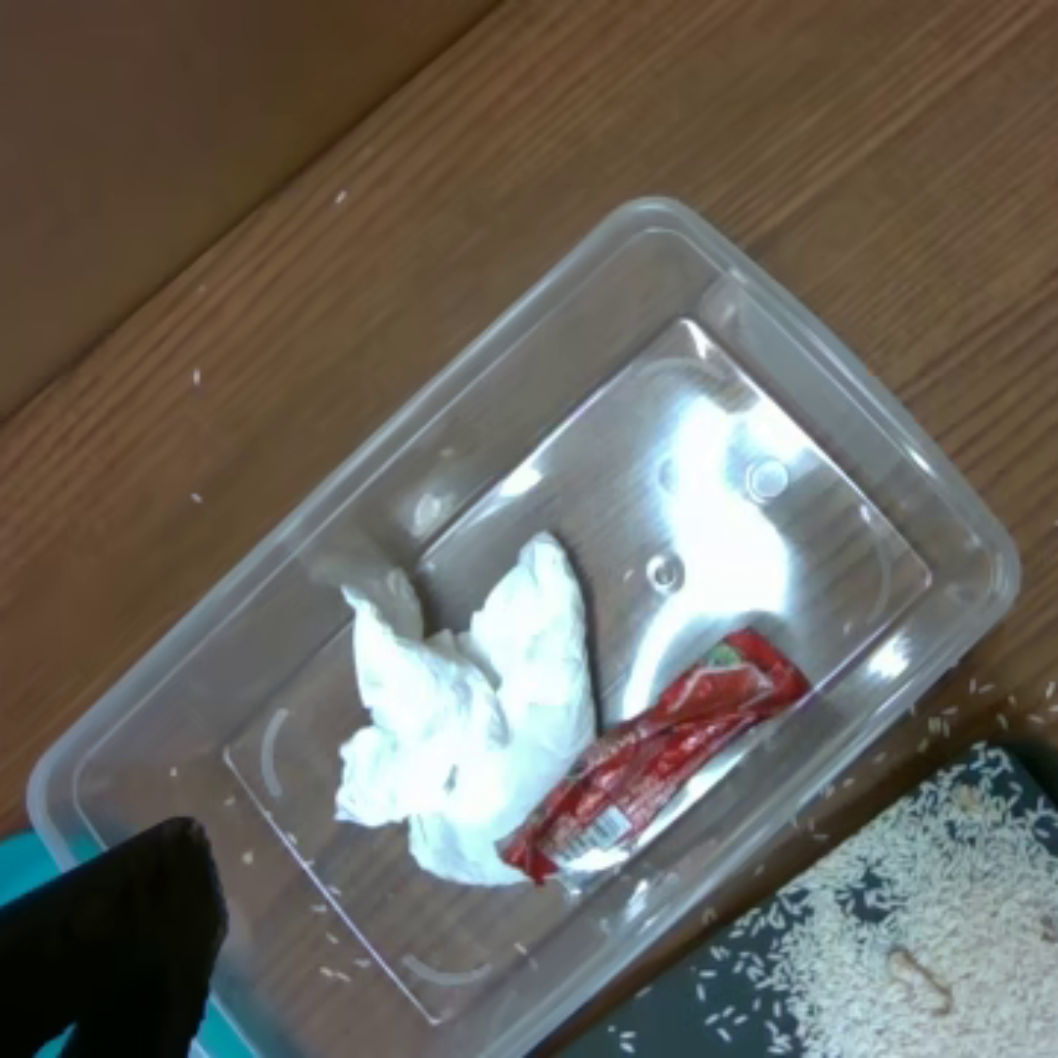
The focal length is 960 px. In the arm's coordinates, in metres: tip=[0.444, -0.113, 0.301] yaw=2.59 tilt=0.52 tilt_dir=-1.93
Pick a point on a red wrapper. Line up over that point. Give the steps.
Red wrapper: at (742, 686)
Where the gripper would land: (753, 669)
Gap right in the image ≈ -0.004 m
Gap up in the image ≈ -0.006 m
Image right, in the arm's axes = (cos(yaw), sin(yaw)) = (cos(2.59), sin(2.59)) = (-0.852, 0.524)
Image up, in the arm's axes = (-sin(yaw), cos(yaw)) = (-0.524, -0.852)
Move = gap right * image right + gap up * image up = -0.004 * (-0.852, 0.524) + (-0.006) * (-0.524, -0.852) = (0.007, 0.003) m
Goal = tip + move = (0.444, -0.113) + (0.007, 0.003) = (0.451, -0.110) m
Distance to move = sqrt(0.007^2 + 0.003^2) = 0.008 m
Lined up already (within 0.02 m)? 0.008 < 0.02, so yes
